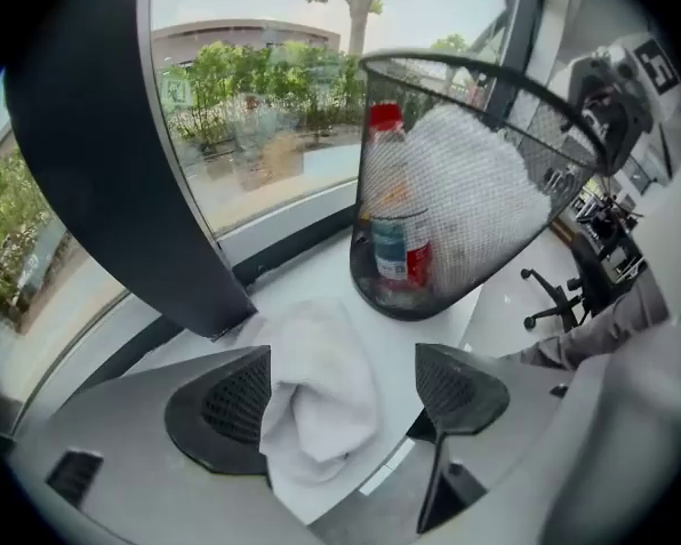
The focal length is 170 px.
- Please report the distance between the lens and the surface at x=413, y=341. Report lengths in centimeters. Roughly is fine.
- Maybe 24 centimeters.
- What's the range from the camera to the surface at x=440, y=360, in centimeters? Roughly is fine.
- 6 centimeters, roughly.
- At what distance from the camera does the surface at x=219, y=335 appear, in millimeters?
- The camera is 226 millimeters from the surface at x=219, y=335.
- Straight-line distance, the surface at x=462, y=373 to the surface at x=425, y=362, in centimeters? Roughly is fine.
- roughly 3 centimeters
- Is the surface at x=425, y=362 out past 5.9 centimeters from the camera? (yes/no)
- Yes.
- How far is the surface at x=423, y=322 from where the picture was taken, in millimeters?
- 264 millimeters.
